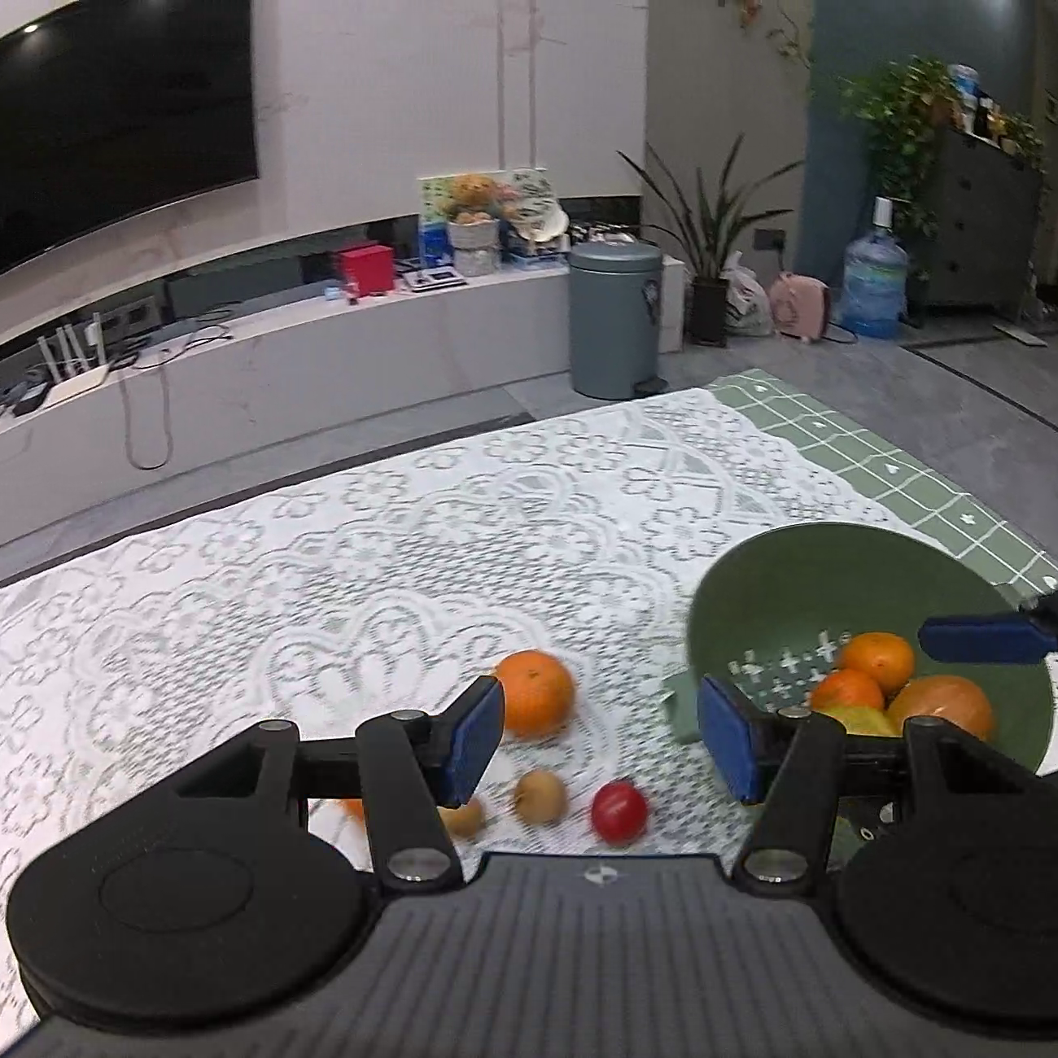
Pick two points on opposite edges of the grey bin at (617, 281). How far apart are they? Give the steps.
Real size: about 24.0 cm
Edges: (570, 320), (660, 320)
Size in the image = 660 - 570 = 90 px
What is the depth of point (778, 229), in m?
2.142
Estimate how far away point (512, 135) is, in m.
1.494
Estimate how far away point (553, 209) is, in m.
1.626
